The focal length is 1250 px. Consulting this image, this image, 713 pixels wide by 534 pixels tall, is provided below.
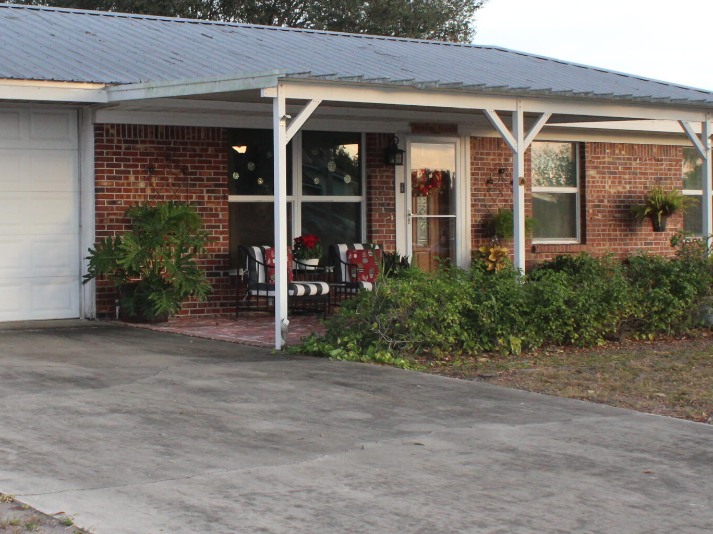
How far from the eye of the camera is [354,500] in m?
5.91

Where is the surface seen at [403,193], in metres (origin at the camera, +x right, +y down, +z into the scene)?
(0.59, -0.95, 16.19)

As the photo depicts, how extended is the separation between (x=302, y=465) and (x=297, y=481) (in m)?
0.36

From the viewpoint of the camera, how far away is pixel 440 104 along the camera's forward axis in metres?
12.4

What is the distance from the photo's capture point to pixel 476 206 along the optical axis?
1711 cm

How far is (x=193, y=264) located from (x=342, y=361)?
346 cm

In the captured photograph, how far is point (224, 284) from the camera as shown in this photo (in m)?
14.4

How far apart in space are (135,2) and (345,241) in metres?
16.6

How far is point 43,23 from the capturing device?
15190 mm

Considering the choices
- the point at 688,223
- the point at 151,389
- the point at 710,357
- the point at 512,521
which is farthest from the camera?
the point at 688,223

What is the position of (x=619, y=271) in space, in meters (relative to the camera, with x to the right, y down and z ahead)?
(2.64, 0.04, 12.98)

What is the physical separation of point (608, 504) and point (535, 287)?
5740 millimetres

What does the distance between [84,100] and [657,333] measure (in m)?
6.24

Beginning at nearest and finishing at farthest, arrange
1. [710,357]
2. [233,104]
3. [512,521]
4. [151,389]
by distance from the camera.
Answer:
1. [512,521]
2. [151,389]
3. [710,357]
4. [233,104]

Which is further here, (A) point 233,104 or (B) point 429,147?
(B) point 429,147

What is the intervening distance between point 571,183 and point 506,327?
735 centimetres

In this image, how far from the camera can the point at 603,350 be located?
11915 millimetres

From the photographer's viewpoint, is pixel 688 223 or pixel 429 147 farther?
pixel 688 223

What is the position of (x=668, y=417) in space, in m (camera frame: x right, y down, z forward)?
(2.01, 0.97, 8.38)

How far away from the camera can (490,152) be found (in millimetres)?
17134

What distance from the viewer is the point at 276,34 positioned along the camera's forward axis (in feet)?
57.1

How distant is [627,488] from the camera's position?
636 centimetres

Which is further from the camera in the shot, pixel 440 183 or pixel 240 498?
pixel 440 183
